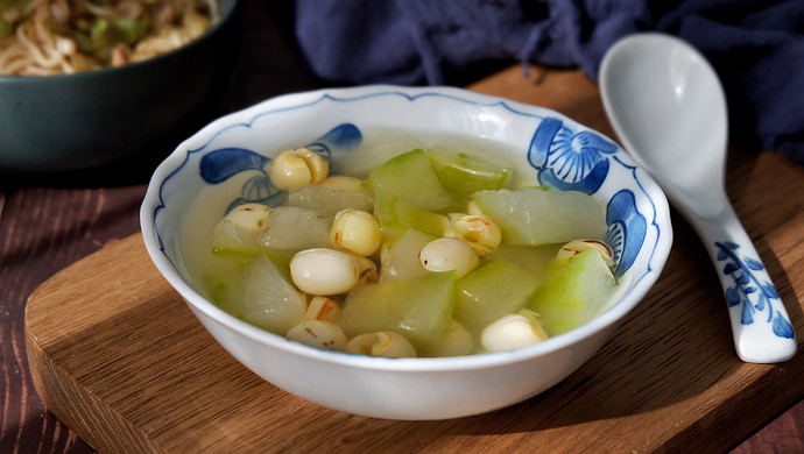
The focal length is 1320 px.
Q: Longest side of the winter melon chunk at pixel (543, 215) — how long, in inches?
A: about 1.5in
Q: Could you figure out which of the white ceramic spoon and the winter melon chunk at pixel (543, 215) is farther away?
A: the white ceramic spoon
